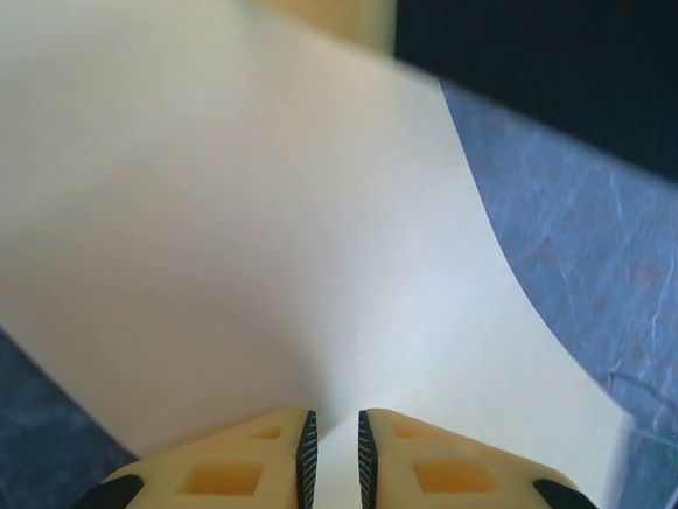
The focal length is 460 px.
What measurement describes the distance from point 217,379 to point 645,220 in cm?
19.4

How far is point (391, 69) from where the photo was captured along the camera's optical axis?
0.095 meters

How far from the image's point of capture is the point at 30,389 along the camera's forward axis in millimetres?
63

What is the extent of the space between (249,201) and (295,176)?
0.034 ft

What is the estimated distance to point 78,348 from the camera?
0.215 feet

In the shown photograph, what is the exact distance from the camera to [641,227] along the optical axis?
193 mm

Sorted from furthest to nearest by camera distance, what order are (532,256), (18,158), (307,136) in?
(532,256) > (307,136) > (18,158)

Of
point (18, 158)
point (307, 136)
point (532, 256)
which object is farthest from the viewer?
point (532, 256)

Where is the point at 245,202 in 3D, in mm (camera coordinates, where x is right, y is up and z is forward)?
(-16, 9, 79)

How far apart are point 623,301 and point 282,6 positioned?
7.47 inches

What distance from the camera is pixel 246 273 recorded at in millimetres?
81

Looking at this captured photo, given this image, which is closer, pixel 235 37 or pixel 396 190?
pixel 235 37

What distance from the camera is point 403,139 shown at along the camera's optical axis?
0.100 metres

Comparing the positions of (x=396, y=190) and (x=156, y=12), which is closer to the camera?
(x=156, y=12)

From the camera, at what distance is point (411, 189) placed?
0.104m

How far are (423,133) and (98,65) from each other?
6.7cm

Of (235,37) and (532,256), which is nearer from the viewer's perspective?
(235,37)

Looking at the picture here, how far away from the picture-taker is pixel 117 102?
2.54 inches

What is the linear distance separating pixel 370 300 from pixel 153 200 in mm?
51

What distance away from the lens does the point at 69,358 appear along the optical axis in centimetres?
6.5

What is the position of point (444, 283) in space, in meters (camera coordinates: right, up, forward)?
(0.026, -0.007, 0.116)

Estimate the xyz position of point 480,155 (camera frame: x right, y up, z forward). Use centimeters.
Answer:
(3.6, 2.5, 11.8)

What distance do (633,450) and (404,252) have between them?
0.204 m
